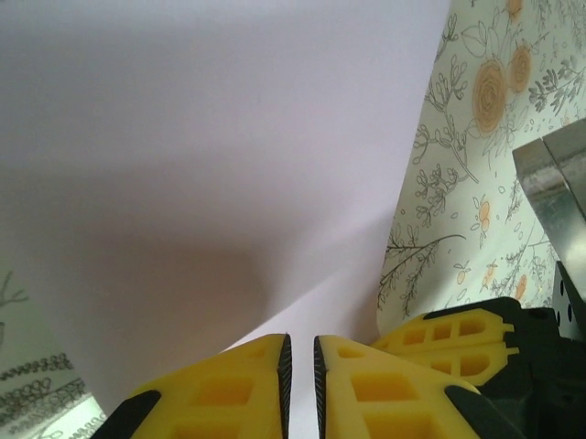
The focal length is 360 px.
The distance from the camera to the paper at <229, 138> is 0.102 meters.
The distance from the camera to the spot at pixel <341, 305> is 0.146 meters.
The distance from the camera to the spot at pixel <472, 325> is 0.142 meters.
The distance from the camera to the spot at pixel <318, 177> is 0.126 meters.
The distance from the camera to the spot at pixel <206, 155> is 0.098 meters.
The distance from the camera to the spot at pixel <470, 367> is 0.123 meters.
